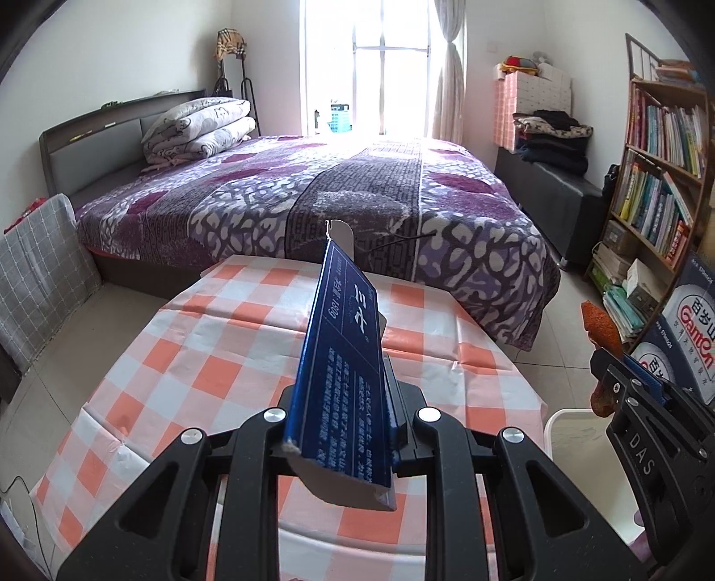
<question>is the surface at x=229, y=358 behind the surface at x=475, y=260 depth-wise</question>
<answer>no</answer>
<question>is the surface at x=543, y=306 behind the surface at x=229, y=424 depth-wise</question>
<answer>yes</answer>
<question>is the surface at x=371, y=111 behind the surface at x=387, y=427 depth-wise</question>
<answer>yes</answer>
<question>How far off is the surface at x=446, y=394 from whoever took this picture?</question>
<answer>30.3 centimetres</answer>
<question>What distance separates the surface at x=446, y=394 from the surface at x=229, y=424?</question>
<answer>25.7 centimetres</answer>
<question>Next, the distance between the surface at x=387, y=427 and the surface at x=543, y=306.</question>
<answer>55.9 centimetres</answer>
